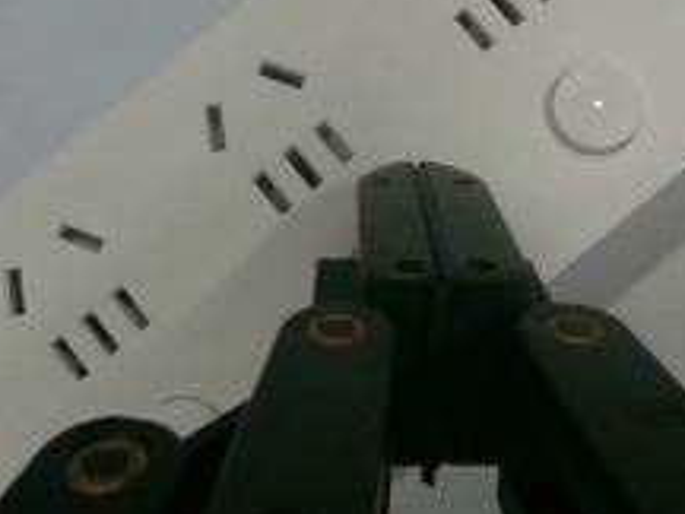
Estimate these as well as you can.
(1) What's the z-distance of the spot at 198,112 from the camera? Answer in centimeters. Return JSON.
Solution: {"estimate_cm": 11.2}
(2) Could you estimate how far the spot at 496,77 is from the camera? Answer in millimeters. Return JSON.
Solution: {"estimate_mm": 110}
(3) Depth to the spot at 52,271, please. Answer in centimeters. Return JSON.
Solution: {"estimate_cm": 11.2}
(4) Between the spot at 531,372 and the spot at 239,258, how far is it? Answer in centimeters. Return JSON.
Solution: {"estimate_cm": 5.4}
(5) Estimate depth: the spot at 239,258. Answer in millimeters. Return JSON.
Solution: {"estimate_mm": 110}
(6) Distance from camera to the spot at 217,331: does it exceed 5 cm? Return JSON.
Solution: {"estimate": true}
